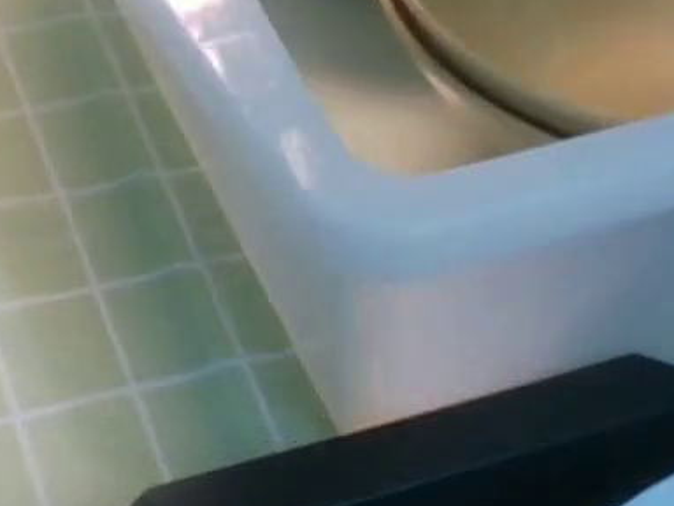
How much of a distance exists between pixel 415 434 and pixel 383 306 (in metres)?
0.054

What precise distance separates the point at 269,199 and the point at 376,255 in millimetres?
37

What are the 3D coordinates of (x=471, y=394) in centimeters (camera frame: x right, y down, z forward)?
(4.0, 4.2, 47.0)

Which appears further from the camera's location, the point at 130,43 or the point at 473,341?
the point at 130,43

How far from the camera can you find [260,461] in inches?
17.84

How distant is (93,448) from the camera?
0.500 meters

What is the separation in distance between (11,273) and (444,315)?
182 mm

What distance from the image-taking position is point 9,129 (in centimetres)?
59.3

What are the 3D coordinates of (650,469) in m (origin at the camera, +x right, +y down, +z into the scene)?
(0.094, 0.065, 0.470)

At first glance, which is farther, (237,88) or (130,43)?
(130,43)

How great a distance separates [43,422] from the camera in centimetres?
50.6

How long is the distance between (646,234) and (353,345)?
0.283 ft

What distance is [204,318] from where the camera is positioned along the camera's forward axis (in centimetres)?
53.8

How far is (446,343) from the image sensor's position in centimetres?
44.4

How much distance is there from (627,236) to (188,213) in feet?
0.630

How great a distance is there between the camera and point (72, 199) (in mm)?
572

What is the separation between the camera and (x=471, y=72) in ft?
1.645

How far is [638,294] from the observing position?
0.459m

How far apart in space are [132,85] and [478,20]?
0.153 meters

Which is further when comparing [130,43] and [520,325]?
[130,43]

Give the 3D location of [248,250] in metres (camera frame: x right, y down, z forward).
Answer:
(-0.030, -0.001, 0.545)
